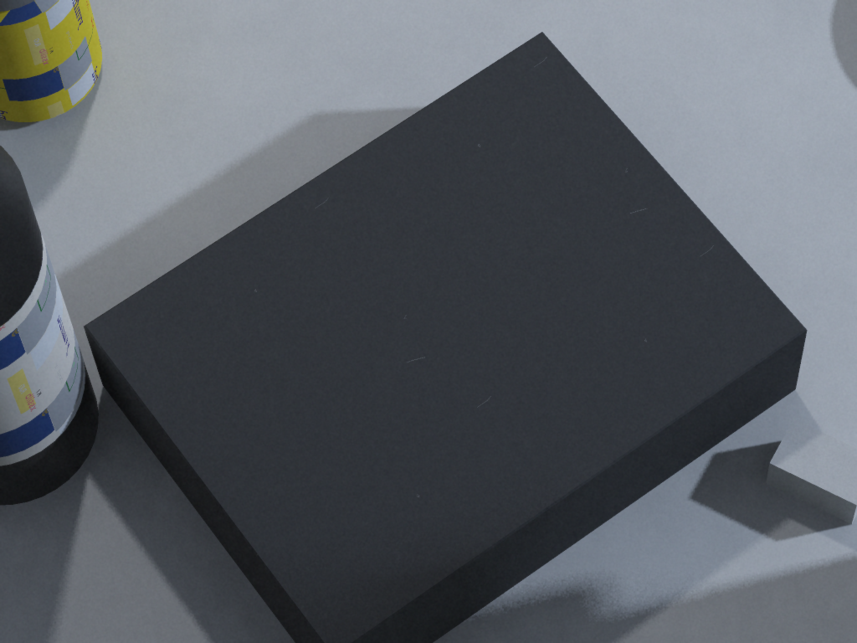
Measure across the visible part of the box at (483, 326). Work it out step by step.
Physical size ≈ 23.9 cm
Edges: (205, 521), (681, 189)
Size in pixels = √((681 − 205)² + (521 − 189)²) = 580 px
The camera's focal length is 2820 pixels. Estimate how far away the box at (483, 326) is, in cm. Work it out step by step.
Depth = focal length × physical size / size in pixels = 2820 × 23.9 / 580 = 116.2 cm
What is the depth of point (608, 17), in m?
1.27
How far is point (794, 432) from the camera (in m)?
1.16
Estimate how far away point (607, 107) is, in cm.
118.5
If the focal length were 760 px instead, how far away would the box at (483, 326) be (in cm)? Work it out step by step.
Depth = focal length × physical size / size in pixels = 760 × 23.9 / 580 = 31.3 cm
